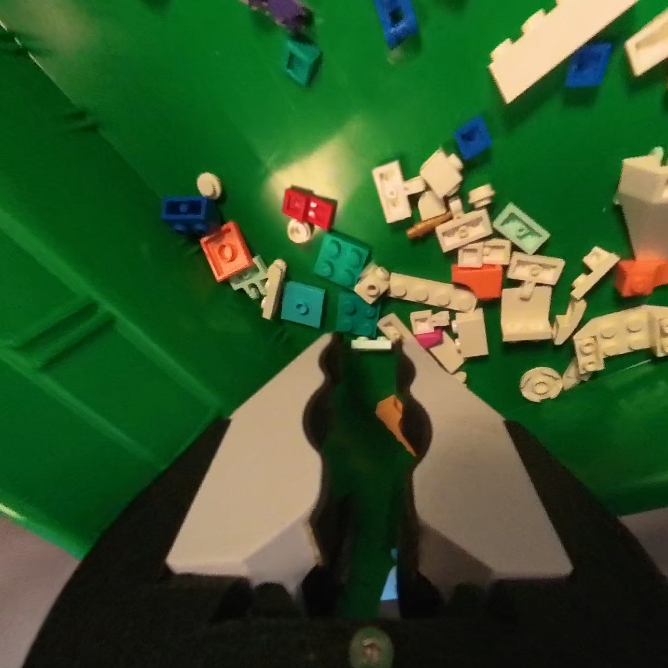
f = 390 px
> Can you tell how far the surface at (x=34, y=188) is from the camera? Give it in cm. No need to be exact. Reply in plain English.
The depth is 12 cm.
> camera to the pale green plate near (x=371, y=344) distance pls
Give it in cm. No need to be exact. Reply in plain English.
Close to 15 cm.
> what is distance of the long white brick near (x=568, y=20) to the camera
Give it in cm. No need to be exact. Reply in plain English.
About 9 cm.
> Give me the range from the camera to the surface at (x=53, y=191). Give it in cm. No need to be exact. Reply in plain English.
Approximately 12 cm.
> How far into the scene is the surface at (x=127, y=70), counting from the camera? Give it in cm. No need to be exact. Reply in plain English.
It's 13 cm away.
